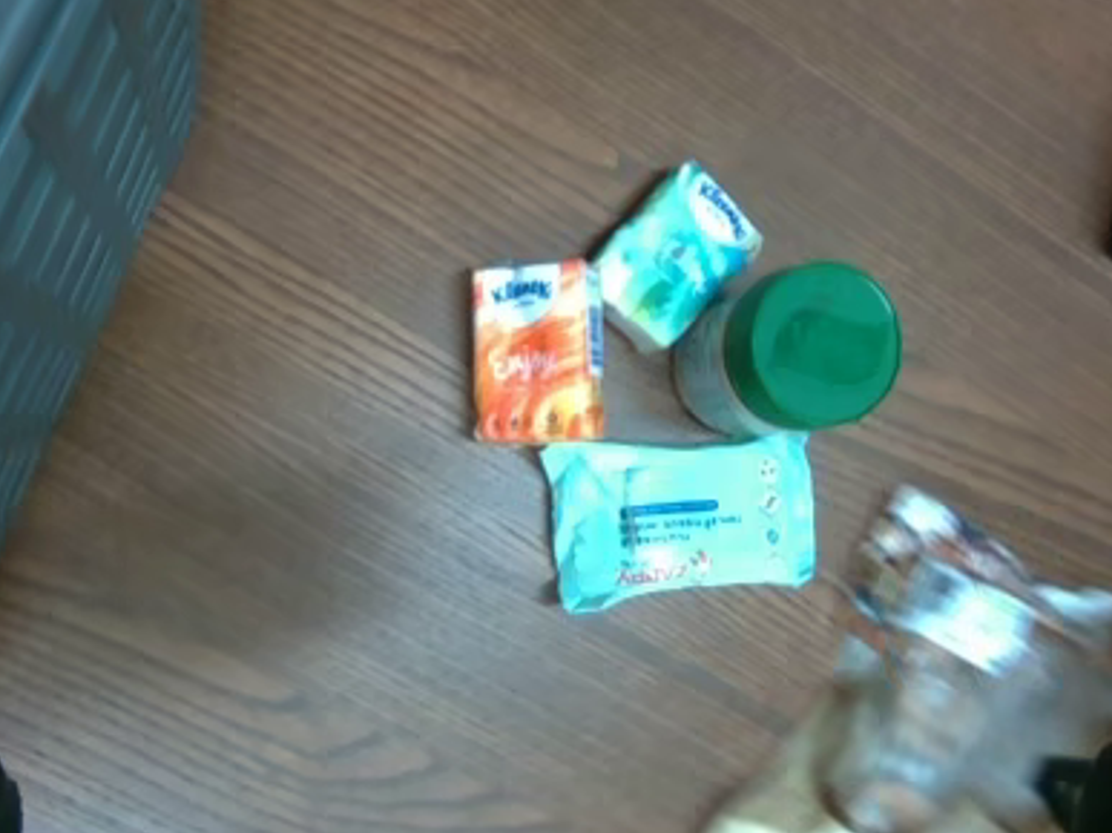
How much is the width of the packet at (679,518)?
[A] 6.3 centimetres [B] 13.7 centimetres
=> [A] 6.3 centimetres
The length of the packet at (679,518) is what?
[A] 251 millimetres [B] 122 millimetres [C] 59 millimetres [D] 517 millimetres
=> [B] 122 millimetres
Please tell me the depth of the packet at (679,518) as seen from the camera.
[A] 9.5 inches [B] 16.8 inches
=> [B] 16.8 inches
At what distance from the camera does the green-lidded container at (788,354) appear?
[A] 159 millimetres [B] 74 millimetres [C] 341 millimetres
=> [C] 341 millimetres
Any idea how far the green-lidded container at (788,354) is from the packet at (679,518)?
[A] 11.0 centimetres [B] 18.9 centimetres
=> [A] 11.0 centimetres
